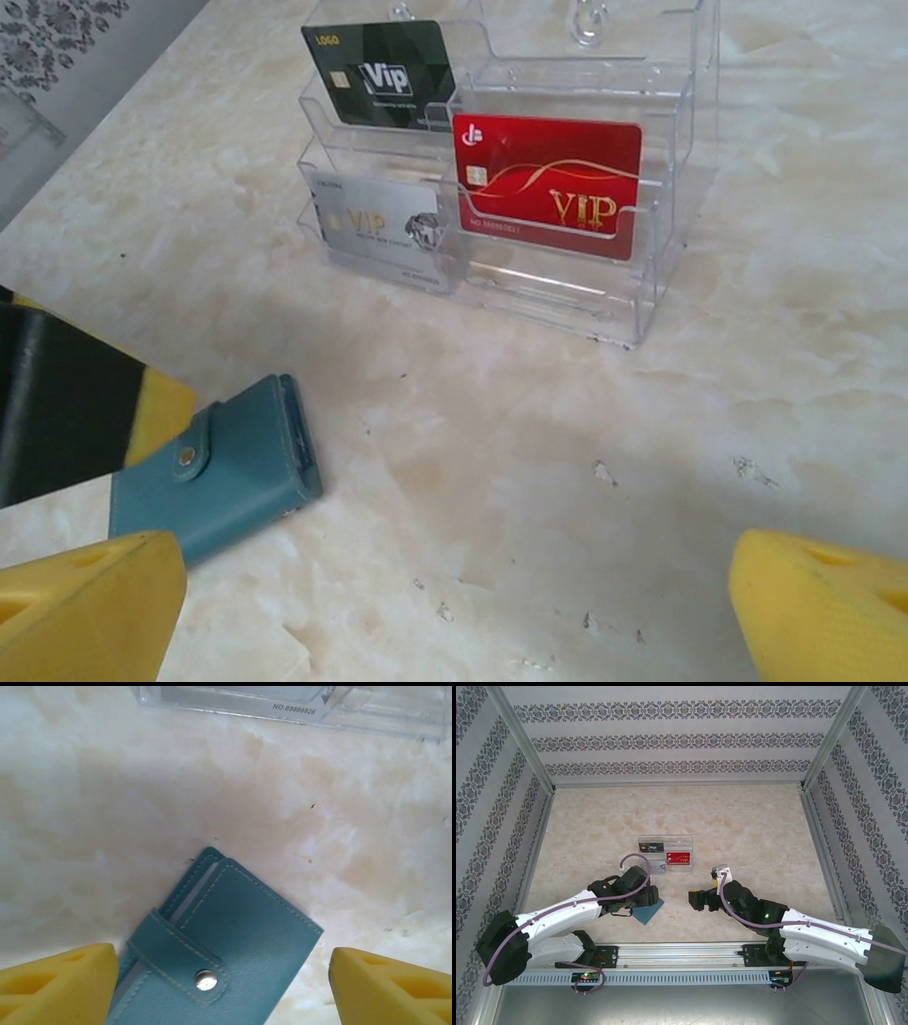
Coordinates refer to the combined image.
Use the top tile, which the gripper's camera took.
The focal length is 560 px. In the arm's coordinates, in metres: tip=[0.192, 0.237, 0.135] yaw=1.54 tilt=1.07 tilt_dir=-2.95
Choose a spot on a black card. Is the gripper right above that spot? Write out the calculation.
Black card: at (376, 71)
Spot straight below the gripper: (592, 630)
Error right in the image ≈ -0.058 m
Error up in the image ≈ 0.243 m
Image right, in the arm's axes = (cos(yaw), sin(yaw)) = (cos(1.54), sin(1.54)) = (0.031, 1.000)
Image up, in the arm's axes = (-sin(yaw), cos(yaw)) = (-1.000, 0.031)
Move = error right · image right + error up · image up = -0.058 · (0.031, 1.000) + 0.243 · (-1.000, 0.031) = (-0.245, -0.050) m
New position = tip + move = (0.192, 0.237) + (-0.245, -0.050) = (-0.053, 0.187) m
Length of the move = √((-0.245)² + (-0.050)²) = 0.250 m
Lined up (within 0.02 m)? 0.250 ≥ 0.02, so no
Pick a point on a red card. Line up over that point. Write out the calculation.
Red card: at (546, 185)
Spot straight below the gripper: (592, 630)
Error right in the image ≈ 0.013 m, after correcting for the viewing angle (in raw pixels, the point is left of the landing spot)
Error up in the image ≈ 0.162 m
Image right, in the arm's axes = (cos(yaw), sin(yaw)) = (cos(1.54), sin(1.54)) = (0.031, 1.000)
Image up, in the arm's axes = (-sin(yaw), cos(yaw)) = (-1.000, 0.031)
Move = error right · image right + error up · image up = 0.013 · (0.031, 1.000) + 0.162 · (-1.000, 0.031) = (-0.162, 0.018) m
New position = tip + move = (0.192, 0.237) + (-0.162, 0.018) = (0.030, 0.255) m
Length of the move = √((-0.162)² + 0.018²) = 0.163 m
Lined up before moving (within 0.02 m)? 0.163 ≥ 0.02, so no
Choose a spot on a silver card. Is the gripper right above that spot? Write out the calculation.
Silver card: at (376, 228)
Spot straight below the gripper: (592, 630)
Error right in the image ≈ -0.081 m
Error up in the image ≈ 0.191 m
Image right, in the arm's axes = (cos(yaw), sin(yaw)) = (cos(1.54), sin(1.54)) = (0.031, 1.000)
Image up, in the arm's axes = (-sin(yaw), cos(yaw)) = (-1.000, 0.031)
Move = error right · image right + error up · image up = -0.081 · (0.031, 1.000) + 0.191 · (-1.000, 0.031) = (-0.194, -0.075) m
New position = tip + move = (0.192, 0.237) + (-0.194, -0.075) = (-0.002, 0.162) m
Length of the move = √((-0.194)² + (-0.075)²) = 0.208 m
Lined up (within 0.02 m)? 0.208 ≥ 0.02, so no
